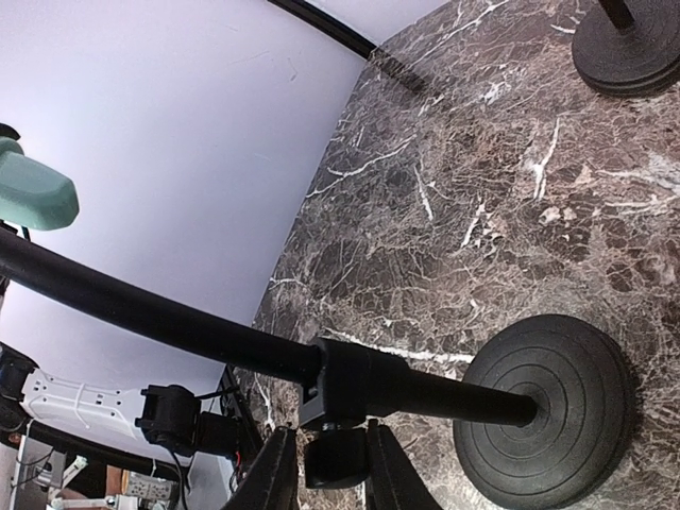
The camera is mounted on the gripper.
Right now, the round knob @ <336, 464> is 1.2 cm from the gripper tips.
